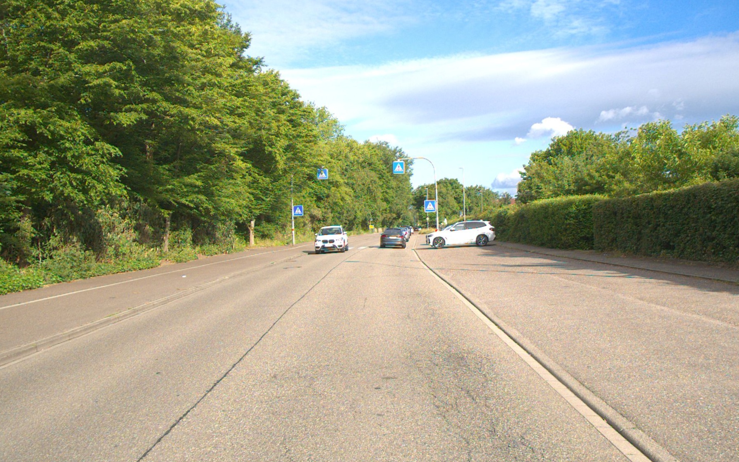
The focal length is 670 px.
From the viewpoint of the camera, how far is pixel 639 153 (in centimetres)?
2356

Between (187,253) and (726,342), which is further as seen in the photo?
(187,253)

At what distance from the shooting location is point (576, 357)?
7.30 meters

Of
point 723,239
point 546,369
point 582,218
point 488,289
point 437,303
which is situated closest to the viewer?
point 546,369

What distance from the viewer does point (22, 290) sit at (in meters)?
16.4

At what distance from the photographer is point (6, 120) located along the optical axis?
1822cm

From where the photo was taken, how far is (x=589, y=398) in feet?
19.1

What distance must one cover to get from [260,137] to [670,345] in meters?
39.0

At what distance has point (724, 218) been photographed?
17013mm

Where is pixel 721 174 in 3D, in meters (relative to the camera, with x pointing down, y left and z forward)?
(-1.63, -10.70, 20.11)

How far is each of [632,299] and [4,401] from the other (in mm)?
9716

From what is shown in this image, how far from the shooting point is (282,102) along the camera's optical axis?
49.8 metres

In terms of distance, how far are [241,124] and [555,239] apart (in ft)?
62.2

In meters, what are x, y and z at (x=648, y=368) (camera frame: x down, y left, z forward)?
(1.30, -2.77, 6.58)

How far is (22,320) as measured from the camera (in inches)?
428

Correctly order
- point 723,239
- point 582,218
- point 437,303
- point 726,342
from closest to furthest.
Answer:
point 726,342 → point 437,303 → point 723,239 → point 582,218

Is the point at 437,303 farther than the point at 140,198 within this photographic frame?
No

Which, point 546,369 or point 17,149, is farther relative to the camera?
point 17,149

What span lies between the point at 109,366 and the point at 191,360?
910mm

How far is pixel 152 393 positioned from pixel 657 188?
62.1 feet

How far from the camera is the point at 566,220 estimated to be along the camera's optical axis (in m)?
30.6

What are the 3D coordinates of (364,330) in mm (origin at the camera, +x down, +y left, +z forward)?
(1350, 75, 9513)

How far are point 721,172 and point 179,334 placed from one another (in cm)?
1709
